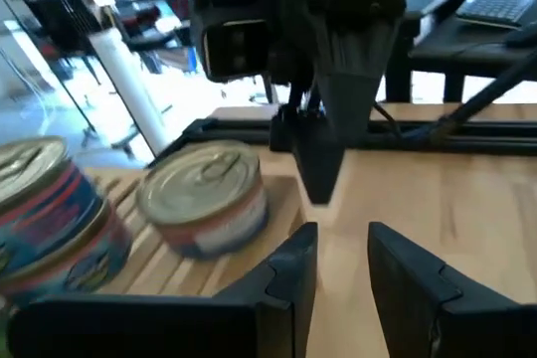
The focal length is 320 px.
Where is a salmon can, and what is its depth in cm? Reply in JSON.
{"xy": [45, 200], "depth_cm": 16.8}
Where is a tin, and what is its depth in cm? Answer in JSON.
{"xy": [83, 265], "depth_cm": 18.9}
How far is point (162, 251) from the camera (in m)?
0.222
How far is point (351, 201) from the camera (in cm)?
47.9
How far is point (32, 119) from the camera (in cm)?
302.0
